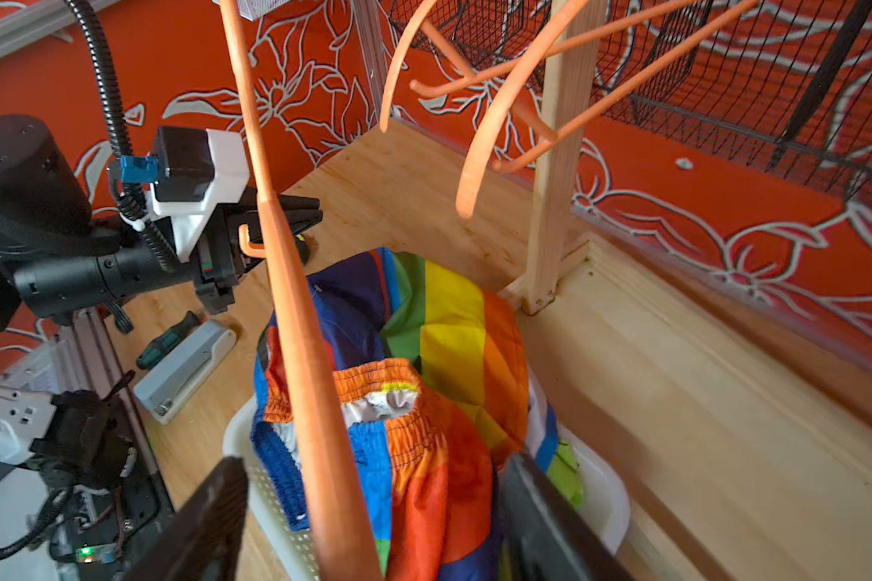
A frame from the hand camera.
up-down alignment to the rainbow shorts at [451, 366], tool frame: Down by 21.6 cm
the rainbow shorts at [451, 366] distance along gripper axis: 27.1 cm
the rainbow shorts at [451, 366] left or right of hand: Right
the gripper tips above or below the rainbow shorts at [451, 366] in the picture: Below
